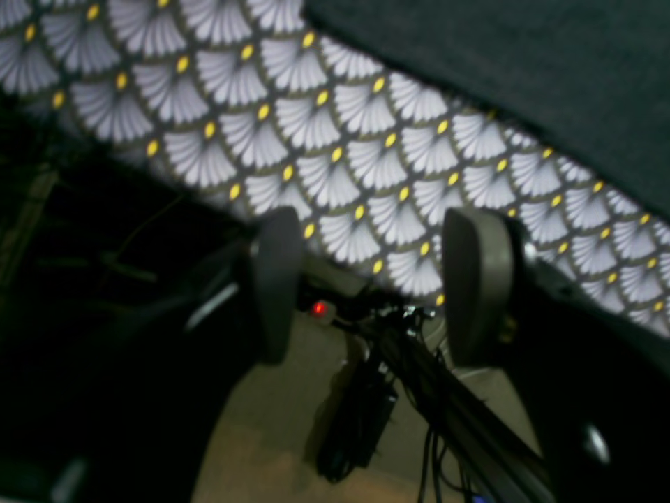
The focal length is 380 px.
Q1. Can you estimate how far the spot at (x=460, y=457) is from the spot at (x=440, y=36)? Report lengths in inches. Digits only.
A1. 18.2

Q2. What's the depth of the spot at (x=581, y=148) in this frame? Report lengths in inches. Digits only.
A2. 7.7

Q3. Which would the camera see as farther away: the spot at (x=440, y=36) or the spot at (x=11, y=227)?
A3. spot at (x=11, y=227)

